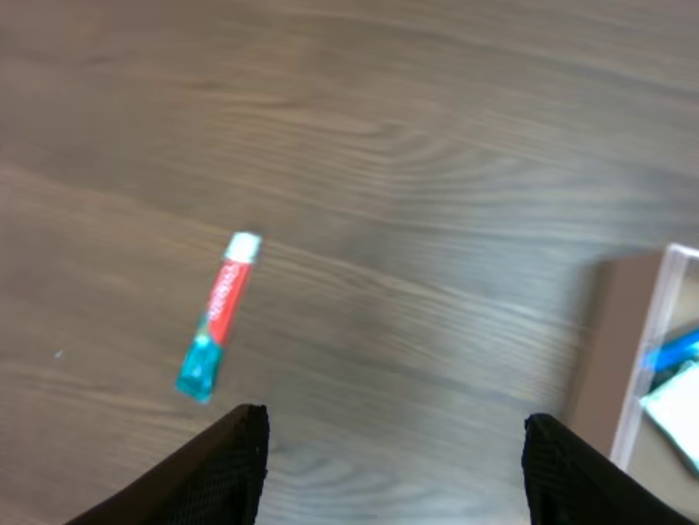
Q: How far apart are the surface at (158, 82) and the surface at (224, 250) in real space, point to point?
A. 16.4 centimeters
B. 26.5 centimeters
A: A
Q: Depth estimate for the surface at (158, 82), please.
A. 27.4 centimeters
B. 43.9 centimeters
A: B
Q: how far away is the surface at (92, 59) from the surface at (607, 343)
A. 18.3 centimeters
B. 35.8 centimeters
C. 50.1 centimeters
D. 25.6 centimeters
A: C
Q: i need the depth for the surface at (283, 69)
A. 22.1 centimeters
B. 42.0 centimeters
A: B
